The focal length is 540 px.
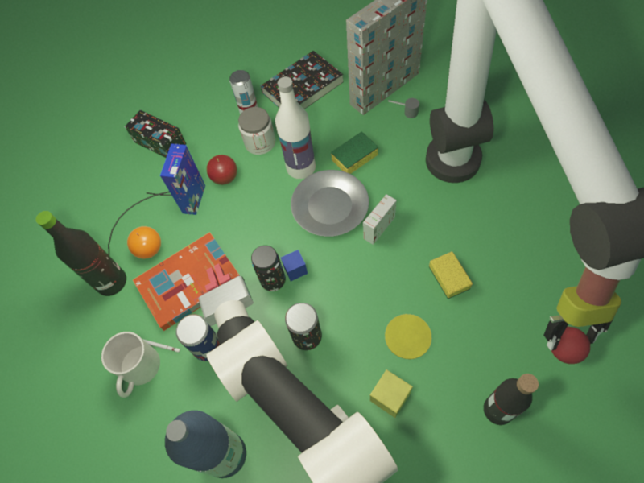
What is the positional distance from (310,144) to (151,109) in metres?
0.532

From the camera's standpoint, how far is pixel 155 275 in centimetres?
124.7

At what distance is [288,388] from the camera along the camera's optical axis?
2.585ft

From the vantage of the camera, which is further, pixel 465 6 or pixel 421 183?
pixel 421 183

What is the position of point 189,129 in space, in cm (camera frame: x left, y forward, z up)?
(36.4, 148.1, 30.9)

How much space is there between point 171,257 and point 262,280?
0.808 ft

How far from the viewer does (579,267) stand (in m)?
1.206

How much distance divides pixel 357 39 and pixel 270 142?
1.110ft

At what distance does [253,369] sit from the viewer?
829mm

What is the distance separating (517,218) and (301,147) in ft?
1.761

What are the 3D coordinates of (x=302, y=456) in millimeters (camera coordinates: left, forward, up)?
(26, 707, -282)

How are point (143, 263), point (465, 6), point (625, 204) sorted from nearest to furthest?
point (625, 204), point (465, 6), point (143, 263)

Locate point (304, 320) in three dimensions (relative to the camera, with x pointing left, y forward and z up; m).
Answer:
(0.034, 1.069, -0.157)

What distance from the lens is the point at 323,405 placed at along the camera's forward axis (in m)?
0.769

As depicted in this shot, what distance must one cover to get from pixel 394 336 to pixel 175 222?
0.606 meters

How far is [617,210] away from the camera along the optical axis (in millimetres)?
780

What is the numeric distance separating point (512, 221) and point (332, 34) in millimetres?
786

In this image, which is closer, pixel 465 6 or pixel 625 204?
pixel 625 204

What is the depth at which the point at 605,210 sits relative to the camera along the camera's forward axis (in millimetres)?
782

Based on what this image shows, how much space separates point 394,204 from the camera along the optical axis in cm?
123.8

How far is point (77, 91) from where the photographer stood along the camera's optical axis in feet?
5.186

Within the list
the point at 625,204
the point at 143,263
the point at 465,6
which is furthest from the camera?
the point at 143,263

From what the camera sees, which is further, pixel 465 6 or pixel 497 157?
pixel 497 157
